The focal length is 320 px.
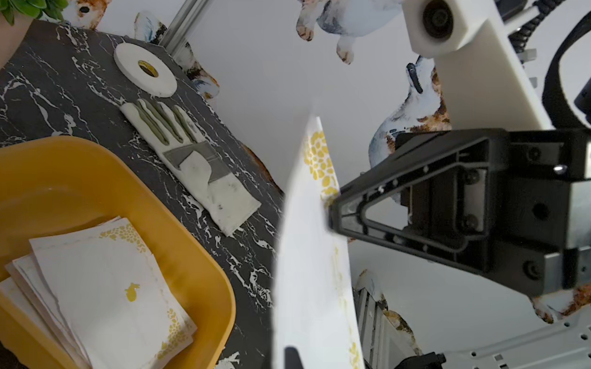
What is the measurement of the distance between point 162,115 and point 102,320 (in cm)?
35.0

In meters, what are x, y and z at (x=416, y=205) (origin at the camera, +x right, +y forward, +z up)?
(0.064, 0.170, -0.010)

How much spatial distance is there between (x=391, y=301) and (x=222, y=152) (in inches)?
19.29

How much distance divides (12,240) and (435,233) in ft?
1.074

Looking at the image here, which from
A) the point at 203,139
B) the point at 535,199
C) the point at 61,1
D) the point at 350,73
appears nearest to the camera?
the point at 535,199

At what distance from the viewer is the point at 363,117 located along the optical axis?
66.8cm

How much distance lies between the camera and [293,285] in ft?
0.302

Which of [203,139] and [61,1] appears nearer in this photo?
[61,1]

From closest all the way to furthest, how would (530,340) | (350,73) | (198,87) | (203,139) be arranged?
(530,340), (203,139), (350,73), (198,87)

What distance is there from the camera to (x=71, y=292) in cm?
25.5

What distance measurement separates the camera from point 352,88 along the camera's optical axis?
0.663m

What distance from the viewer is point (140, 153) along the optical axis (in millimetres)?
452

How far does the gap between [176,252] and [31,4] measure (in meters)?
0.242

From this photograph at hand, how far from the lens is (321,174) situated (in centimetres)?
13.4

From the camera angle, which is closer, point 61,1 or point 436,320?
point 61,1

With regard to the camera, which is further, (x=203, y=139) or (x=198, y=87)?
(x=198, y=87)

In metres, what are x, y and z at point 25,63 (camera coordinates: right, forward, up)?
(-0.347, 0.392, 0.146)

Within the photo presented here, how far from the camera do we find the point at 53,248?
0.874 feet

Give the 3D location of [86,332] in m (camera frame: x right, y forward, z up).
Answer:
(-0.167, 0.245, -0.111)

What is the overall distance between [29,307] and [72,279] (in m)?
0.036

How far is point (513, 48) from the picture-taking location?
14.7cm

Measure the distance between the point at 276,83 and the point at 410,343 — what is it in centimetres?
62.7

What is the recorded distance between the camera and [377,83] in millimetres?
646
